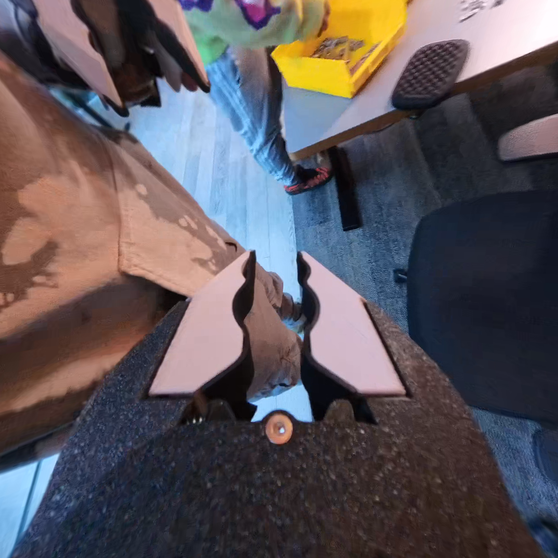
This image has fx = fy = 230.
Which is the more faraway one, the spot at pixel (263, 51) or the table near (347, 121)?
It would be the spot at pixel (263, 51).

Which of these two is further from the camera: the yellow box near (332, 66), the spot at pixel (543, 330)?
Farther: the yellow box near (332, 66)

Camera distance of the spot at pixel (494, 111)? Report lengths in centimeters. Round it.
I'd say 112 cm.

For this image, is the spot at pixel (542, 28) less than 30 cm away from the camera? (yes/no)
No.

